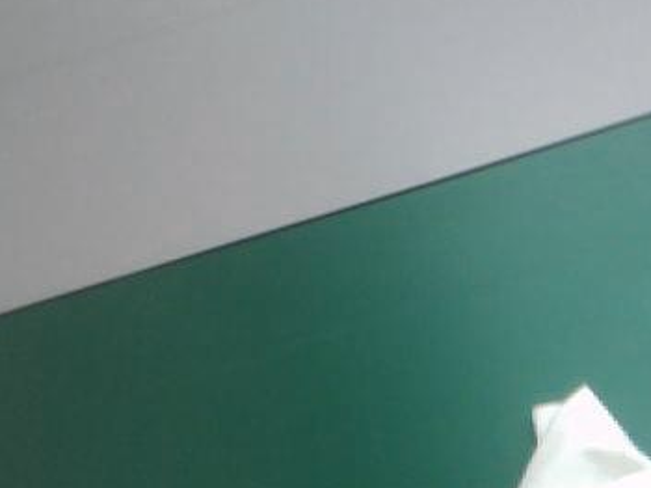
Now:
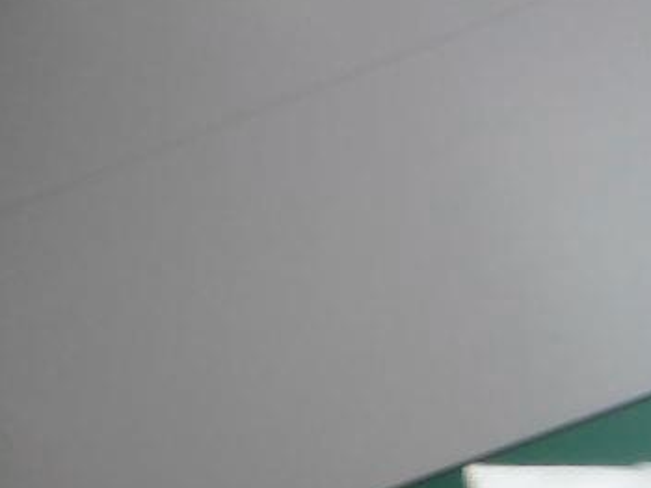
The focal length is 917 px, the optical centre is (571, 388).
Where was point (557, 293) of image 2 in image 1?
[410, 54]
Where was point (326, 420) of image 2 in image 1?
[131, 174]
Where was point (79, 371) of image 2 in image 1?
out of view
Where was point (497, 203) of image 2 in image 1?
out of view
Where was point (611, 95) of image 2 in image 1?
out of view
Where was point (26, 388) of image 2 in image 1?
out of view
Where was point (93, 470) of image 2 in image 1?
out of view
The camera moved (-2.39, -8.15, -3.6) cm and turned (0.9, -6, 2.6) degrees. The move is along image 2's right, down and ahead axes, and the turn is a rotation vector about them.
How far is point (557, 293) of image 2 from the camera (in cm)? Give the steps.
Match in image 1: (410, 54)
Lens distortion: small
Without the rotation = (410, 54) rotated by (-0.9, 6, -2.6) degrees = (494, 80)
Disparity in y = 80 − 293 = -213 px
Pixels from centre = 80 − 388 = -308 px
Depth = (focal length × move down − pixels from centre × move ahead) / disparity = (917 × (-8.15) − (-308) × (-3.6)) / (-213) = (-7473.55 − 1108.8) / (-213) = -8582.35 / (-213) = 40.3 cm
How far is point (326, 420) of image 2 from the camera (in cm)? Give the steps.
Match in image 1: (131, 174)
Lens distortion: small
Without the rotation = (131, 174) rotated by (-0.9, 6, -2.6) degrees = (237, 215)
Disparity in y = 215 − 420 = -205 px
Pixels from centre = 215 − 388 = -173 px
Depth = (focal length × move down − pixels from centre × move ahead) / disparity = (917 × (-8.15) − (-173) × (-3.6)) / (-205) = (-7473.55 − 622.8) / (-205) = -8096.35 / (-205) = 39.5 cm
